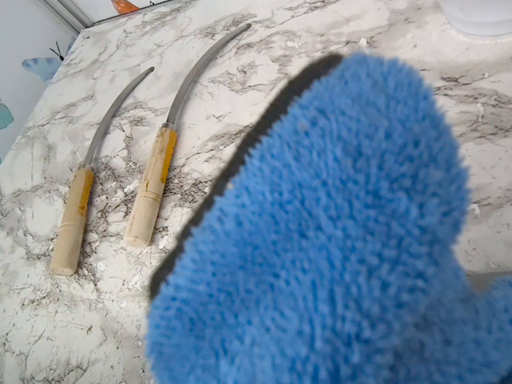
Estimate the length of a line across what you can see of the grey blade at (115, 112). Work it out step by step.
Real span ≈ 14.5 cm
Edge pixels: (83, 162), (142, 71)
Span in pixels = √((142 - 83)² + (162 - 71)²) = 108 px
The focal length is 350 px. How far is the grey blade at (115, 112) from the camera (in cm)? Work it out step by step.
Depth = focal length · real span / span in pixels = 350 · 14.5 / 108 = 47.0 cm
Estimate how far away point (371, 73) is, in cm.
6.1
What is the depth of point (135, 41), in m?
0.55
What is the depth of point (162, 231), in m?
0.35
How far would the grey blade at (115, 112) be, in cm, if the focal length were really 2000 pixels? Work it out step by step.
Depth = focal length · real span / span in pixels = 2000 · 14.5 / 108 = 268.5 cm
